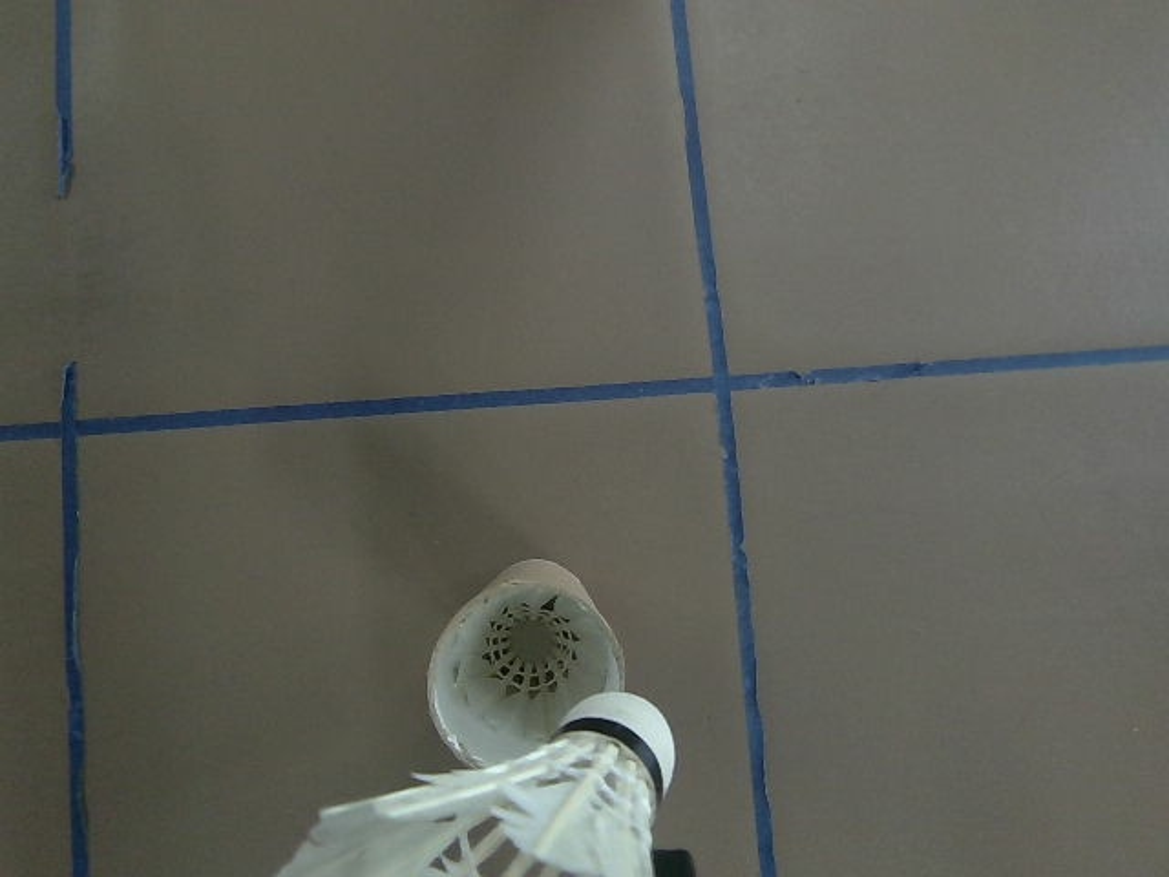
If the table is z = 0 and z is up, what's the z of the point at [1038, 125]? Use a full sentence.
Measured up from the table, the point at [1038, 125] is at 0 millimetres.
